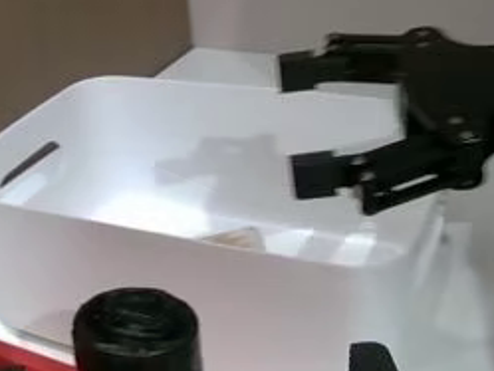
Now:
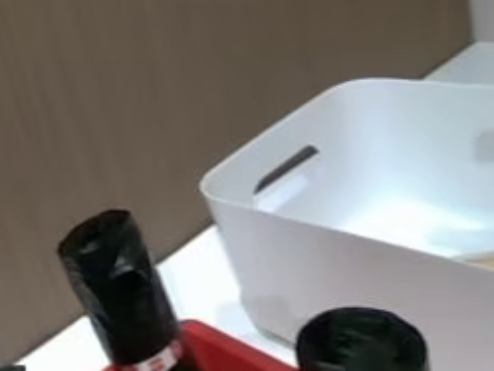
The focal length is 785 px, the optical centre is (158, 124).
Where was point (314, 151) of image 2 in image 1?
[56, 146]
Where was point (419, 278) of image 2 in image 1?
[169, 261]
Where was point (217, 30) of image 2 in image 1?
out of view
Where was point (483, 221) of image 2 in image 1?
[214, 206]
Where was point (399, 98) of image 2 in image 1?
[137, 93]
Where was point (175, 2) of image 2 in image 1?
out of view
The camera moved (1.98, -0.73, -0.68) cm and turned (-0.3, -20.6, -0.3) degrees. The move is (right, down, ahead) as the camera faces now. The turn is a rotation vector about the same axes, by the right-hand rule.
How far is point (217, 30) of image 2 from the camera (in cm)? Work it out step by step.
Match in image 1: out of view, so can't triangulate
Estimated depth ≈ 67.2 cm
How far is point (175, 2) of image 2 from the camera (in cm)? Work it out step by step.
Match in image 1: out of view, so can't triangulate
Estimated depth ≈ 63.9 cm
